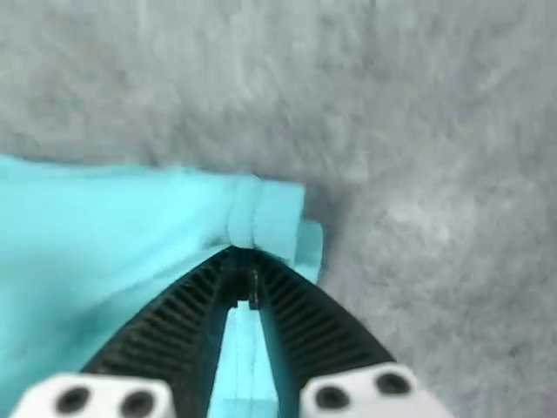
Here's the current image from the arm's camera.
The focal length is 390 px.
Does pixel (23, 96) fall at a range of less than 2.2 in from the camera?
No.
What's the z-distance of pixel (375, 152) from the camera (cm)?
Approx. 13.5 cm.
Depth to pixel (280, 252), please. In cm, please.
Approx. 13.5 cm.
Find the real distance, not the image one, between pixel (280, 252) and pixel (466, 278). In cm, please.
Approx. 7.4 cm.
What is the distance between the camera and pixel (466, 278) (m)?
Approx. 0.151 m.
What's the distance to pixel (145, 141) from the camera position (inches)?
Approx. 5.5 in.
